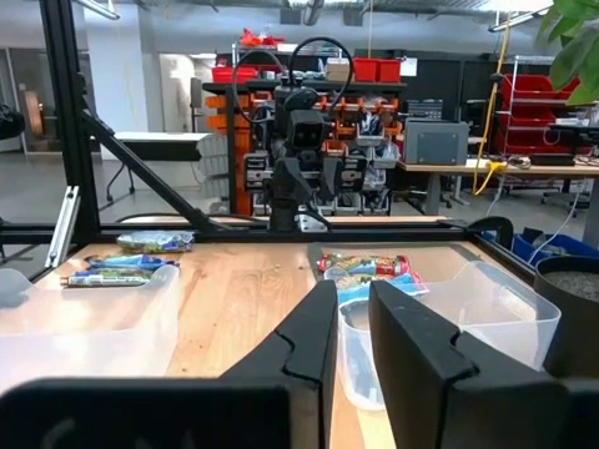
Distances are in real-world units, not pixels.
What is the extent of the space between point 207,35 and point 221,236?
468.8cm

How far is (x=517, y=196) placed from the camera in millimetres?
4056

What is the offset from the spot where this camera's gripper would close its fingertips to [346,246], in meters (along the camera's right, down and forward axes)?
(0.073, 0.021, 0.638)

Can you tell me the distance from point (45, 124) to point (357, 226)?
191.64 inches

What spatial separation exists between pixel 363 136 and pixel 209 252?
1.654 meters

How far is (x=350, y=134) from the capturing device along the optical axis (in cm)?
222.8

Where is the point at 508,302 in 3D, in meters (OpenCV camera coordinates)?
(0.220, 0.082, 0.415)

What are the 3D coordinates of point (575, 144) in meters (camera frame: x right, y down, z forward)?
(2.237, -0.651, 3.171)

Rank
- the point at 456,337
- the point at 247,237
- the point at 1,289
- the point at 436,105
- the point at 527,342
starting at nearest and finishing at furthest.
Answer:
1. the point at 456,337
2. the point at 527,342
3. the point at 1,289
4. the point at 247,237
5. the point at 436,105

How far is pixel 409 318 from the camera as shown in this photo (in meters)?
0.078

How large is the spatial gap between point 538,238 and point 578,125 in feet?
4.145

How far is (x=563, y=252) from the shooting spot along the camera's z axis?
242.9cm

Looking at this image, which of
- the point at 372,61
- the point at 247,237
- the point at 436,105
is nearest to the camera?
the point at 247,237

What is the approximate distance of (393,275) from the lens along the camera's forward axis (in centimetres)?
59.1

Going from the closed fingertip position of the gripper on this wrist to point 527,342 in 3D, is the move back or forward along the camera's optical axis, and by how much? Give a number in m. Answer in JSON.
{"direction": "forward", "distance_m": 0.223}

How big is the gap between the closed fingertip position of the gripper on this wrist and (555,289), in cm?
32.7

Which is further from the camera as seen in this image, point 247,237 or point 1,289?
point 247,237

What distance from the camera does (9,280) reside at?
0.451 m

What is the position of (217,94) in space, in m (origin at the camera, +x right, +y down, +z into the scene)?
(-0.513, -0.823, 2.576)

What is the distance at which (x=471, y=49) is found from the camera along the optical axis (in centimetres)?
464.8

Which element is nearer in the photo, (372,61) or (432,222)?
(432,222)

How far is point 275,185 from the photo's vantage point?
597 mm

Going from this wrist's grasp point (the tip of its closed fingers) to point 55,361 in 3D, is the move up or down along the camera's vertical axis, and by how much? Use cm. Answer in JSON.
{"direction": "down", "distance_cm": 8.7}

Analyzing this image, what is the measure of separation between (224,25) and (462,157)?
364.8cm

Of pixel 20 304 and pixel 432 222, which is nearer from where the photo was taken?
pixel 20 304

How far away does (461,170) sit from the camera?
86.83 inches

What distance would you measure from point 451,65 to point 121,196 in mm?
3637
